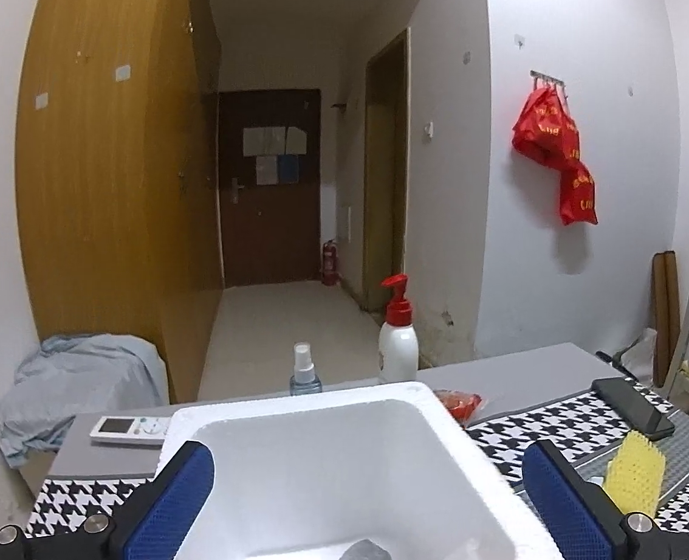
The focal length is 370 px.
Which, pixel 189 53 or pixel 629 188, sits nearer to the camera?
pixel 629 188

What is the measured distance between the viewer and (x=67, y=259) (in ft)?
3.726

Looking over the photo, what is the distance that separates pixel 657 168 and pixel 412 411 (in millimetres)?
2362

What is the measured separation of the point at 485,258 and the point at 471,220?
0.611 ft

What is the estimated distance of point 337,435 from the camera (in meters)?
0.231

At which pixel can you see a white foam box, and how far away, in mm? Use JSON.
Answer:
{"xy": [340, 458], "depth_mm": 234}

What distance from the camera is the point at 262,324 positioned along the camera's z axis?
9.351 ft

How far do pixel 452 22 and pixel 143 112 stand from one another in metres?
1.391

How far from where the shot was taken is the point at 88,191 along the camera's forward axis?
1104 millimetres

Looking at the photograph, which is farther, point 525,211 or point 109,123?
point 525,211

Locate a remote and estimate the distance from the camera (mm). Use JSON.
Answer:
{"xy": [130, 429], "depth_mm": 406}

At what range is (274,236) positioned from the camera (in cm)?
382.6

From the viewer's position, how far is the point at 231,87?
3348 millimetres

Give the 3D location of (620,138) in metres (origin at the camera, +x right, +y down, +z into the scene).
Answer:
(1.390, -0.797, 1.451)

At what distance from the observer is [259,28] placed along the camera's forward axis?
288.3cm

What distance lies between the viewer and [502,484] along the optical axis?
0.488ft

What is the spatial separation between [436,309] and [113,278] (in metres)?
1.488

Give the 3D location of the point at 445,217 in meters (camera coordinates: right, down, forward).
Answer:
(0.473, -0.306, 1.727)

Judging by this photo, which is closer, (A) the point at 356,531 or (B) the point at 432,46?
(A) the point at 356,531
